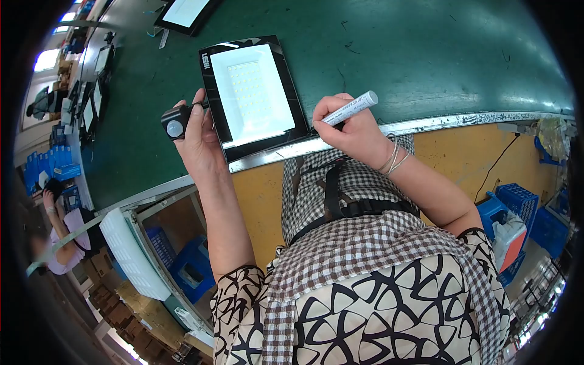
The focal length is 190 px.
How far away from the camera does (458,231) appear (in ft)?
0.665

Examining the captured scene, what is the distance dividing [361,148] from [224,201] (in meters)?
0.200

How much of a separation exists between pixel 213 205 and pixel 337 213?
0.183m

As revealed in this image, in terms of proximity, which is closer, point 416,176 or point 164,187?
point 416,176

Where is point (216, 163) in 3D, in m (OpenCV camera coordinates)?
(-0.111, -0.026, 0.236)

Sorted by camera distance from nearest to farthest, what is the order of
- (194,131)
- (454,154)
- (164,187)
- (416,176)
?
1. (194,131)
2. (416,176)
3. (164,187)
4. (454,154)

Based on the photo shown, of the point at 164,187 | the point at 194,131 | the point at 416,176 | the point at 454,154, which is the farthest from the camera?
the point at 454,154

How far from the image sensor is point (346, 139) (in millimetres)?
219

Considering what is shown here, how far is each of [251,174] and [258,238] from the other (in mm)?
503

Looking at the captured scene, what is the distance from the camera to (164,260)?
1.511 metres

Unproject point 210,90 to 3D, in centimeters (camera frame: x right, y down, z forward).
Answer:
(-12.0, -12.6, 21.3)

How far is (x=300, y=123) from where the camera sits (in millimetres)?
277

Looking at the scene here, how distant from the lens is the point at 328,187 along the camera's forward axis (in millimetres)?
313

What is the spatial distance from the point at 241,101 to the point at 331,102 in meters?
0.129

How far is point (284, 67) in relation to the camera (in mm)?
250

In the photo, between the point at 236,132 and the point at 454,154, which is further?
the point at 454,154

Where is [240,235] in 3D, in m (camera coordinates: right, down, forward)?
(-0.094, 0.085, 0.285)

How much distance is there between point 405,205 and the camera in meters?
0.281

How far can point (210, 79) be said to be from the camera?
0.691 feet

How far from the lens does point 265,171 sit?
1150 mm

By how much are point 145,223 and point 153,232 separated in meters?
0.135

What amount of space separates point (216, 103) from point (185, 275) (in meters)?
1.366
